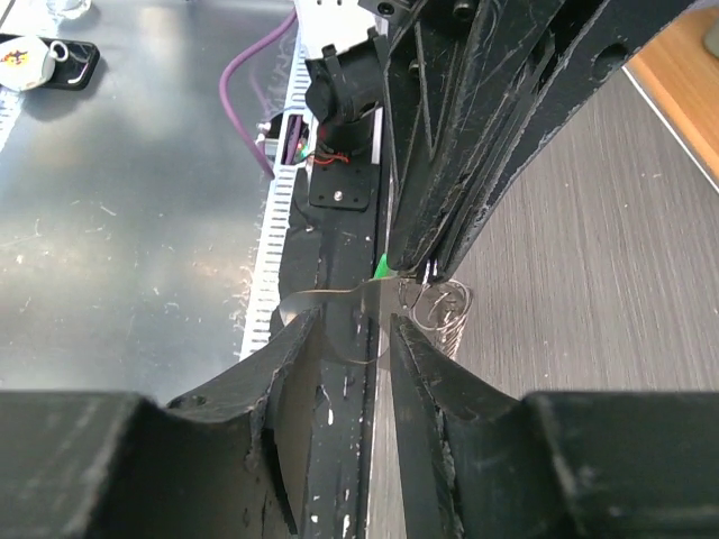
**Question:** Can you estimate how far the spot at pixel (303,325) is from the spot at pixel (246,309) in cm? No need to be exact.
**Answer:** about 35 cm

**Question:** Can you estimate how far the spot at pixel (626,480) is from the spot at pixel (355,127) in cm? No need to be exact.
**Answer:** about 49 cm

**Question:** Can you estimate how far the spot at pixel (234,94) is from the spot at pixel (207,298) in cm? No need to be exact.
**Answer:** about 28 cm

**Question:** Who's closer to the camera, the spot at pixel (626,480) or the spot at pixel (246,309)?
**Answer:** the spot at pixel (626,480)

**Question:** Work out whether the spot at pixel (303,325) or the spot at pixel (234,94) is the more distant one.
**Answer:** the spot at pixel (234,94)

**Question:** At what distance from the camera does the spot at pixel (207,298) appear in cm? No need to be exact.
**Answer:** about 47 cm

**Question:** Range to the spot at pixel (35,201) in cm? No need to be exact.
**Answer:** about 50 cm

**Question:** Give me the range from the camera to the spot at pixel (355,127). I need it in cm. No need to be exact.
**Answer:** about 49 cm

